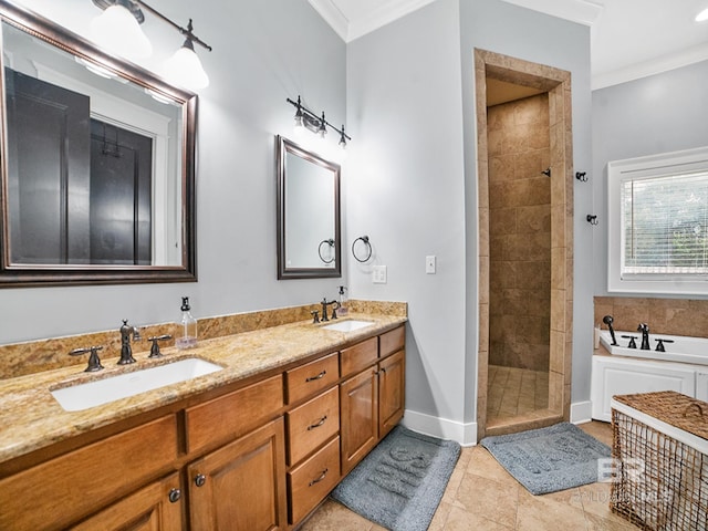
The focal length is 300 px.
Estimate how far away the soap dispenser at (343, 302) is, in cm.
237.7
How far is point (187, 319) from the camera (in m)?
1.354
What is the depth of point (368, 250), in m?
2.400
